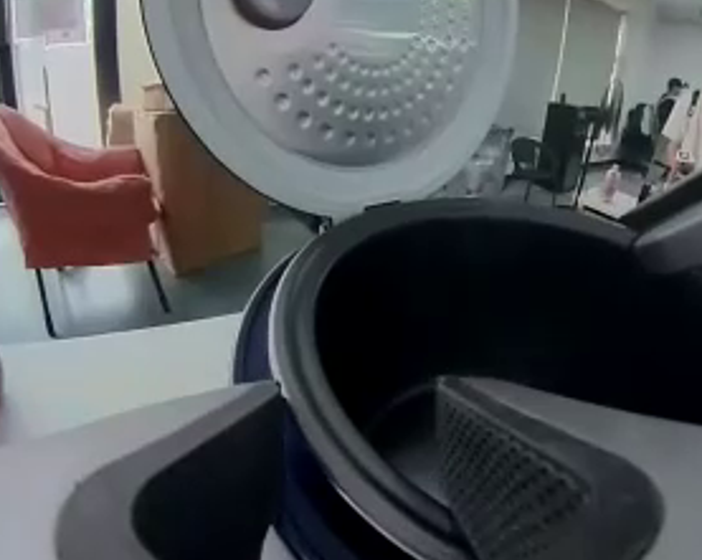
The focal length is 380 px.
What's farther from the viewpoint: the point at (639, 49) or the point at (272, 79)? the point at (639, 49)
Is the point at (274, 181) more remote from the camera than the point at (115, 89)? no
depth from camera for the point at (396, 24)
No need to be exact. around 21 cm
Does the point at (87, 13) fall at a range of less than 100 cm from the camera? no
